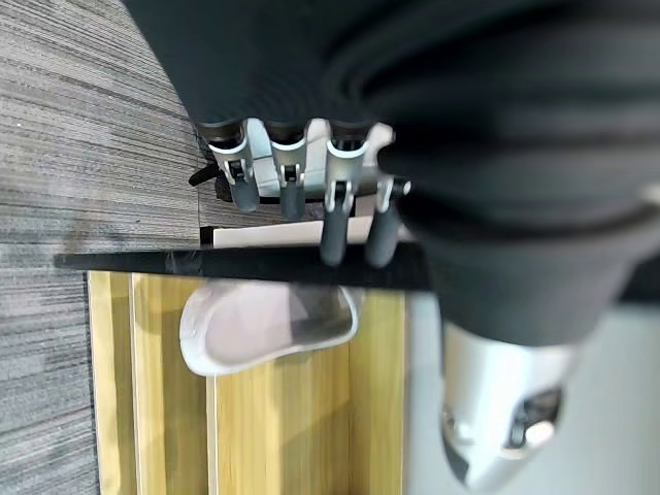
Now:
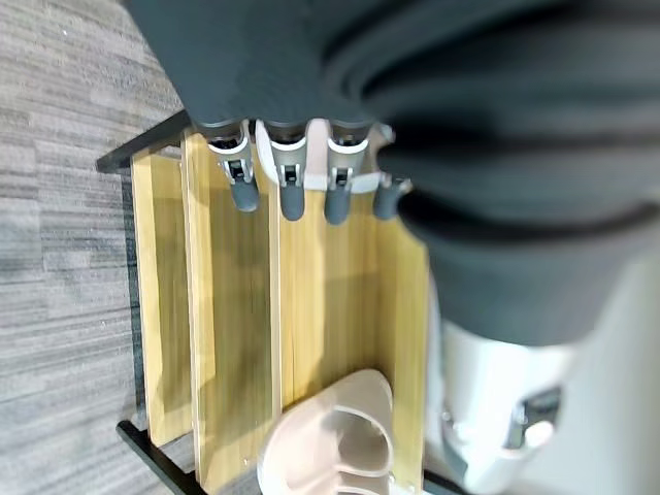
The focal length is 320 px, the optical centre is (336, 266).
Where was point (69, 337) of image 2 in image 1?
[21, 447]
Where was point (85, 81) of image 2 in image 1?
[42, 174]
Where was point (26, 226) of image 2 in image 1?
out of view
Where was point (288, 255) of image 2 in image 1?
[230, 439]
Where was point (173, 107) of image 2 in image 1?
[144, 187]
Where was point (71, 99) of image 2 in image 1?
[26, 194]
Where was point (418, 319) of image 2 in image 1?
[393, 469]
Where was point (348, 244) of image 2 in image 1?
[312, 388]
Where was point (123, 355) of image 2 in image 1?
[81, 457]
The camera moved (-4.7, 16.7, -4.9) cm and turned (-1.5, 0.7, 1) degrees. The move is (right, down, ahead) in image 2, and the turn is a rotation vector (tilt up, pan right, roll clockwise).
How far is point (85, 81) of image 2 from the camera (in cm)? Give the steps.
Same point in image 1: (42, 174)
Lens distortion: small
Without the rotation = (42, 174) rotated by (1.5, -0.7, -1) degrees = (31, 169)
Shift in y = 169 - 81 = 88 px
Pixels from centre = 169 - 266 = -97 px
Depth = (focal length · move down - pixels from centre · move ahead) / shift = (320 · 16.7 - (-97) · (-4.9)) / 88 = (5344 - 475.3) / 88 = 4868.7 / 88 = 55.3 cm
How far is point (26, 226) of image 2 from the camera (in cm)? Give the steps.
Same point in image 1: out of view, so can't triangulate
Depth by eye ≈ 51.0 cm
